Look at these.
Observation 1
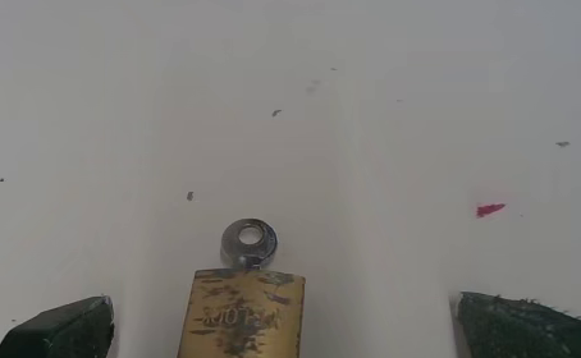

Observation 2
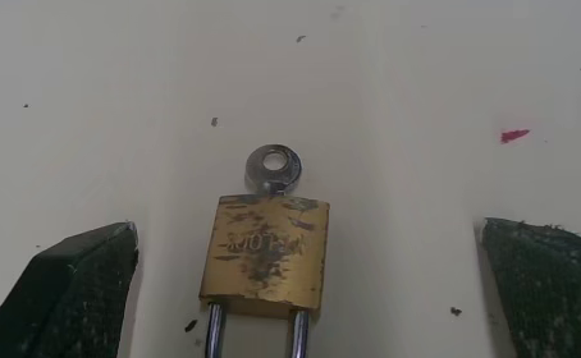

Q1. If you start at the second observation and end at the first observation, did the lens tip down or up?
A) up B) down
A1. A)

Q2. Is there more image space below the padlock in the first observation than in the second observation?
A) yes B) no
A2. B)

